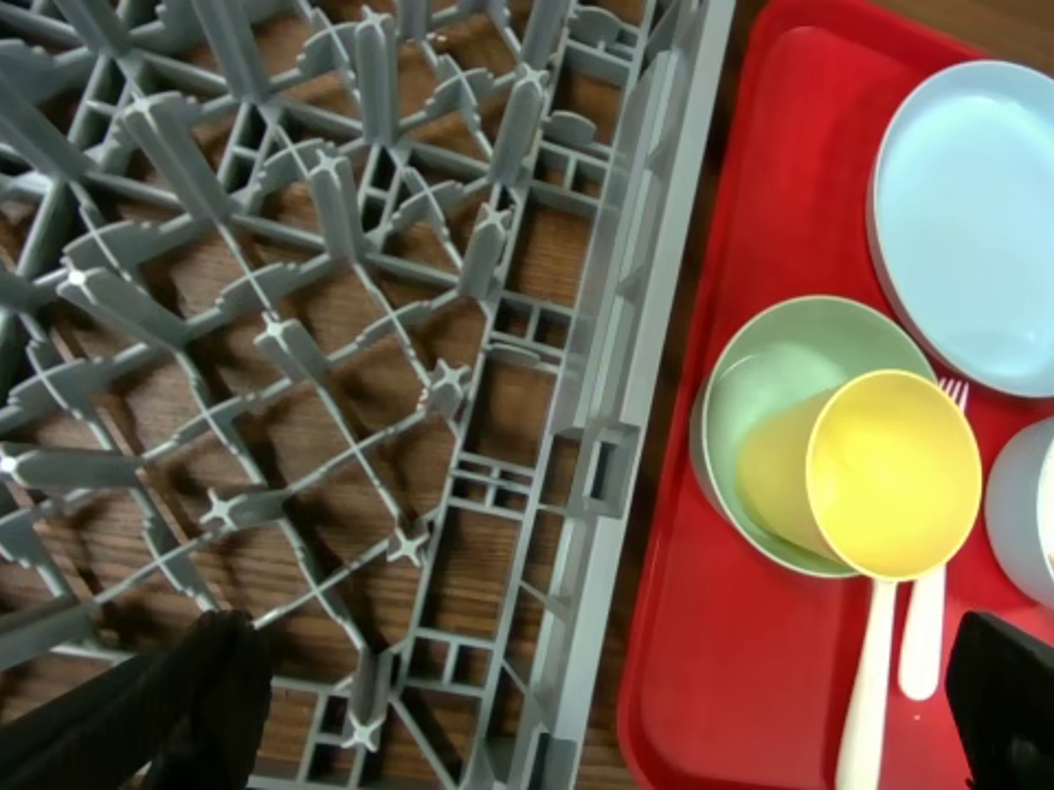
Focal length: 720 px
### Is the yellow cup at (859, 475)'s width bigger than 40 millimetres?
Yes

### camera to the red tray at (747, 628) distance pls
332 millimetres

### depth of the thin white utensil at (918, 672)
345 millimetres

